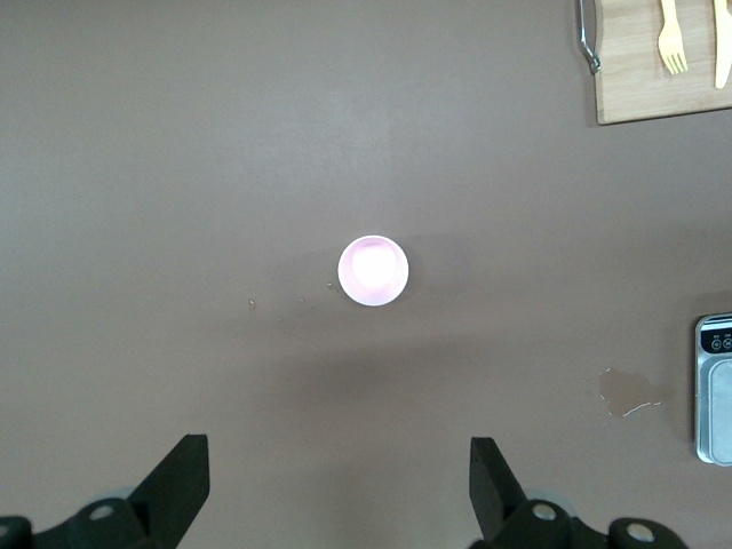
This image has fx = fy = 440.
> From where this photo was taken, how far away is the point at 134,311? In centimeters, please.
~57.2 cm
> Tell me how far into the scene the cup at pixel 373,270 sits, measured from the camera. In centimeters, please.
~54.6 cm
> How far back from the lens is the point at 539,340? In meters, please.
~0.581 m
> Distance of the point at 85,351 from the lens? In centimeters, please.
~58.1 cm
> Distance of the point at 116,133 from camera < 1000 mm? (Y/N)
Y
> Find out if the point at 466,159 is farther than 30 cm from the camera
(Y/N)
Y
